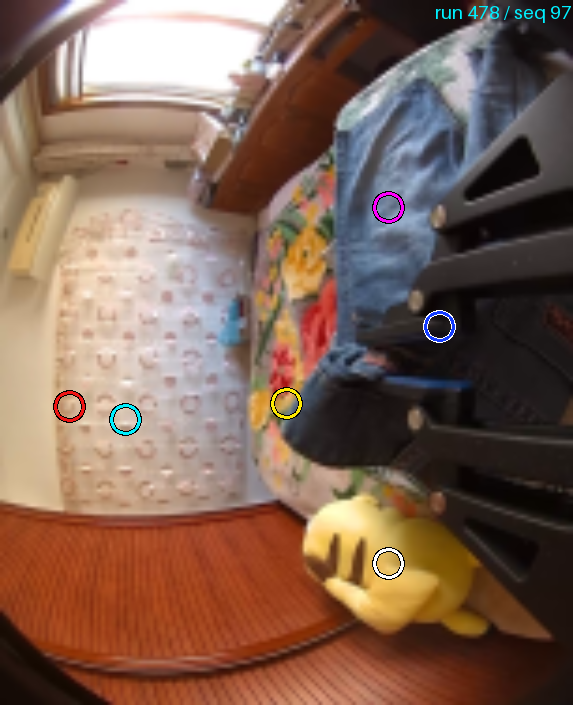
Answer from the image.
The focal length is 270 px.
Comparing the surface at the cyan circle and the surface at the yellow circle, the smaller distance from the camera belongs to the surface at the yellow circle.
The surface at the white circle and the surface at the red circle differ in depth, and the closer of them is the surface at the white circle.
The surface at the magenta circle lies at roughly 12 in from the camera.
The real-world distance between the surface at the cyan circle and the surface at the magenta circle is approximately 73 in.
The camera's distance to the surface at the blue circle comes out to 3 in.
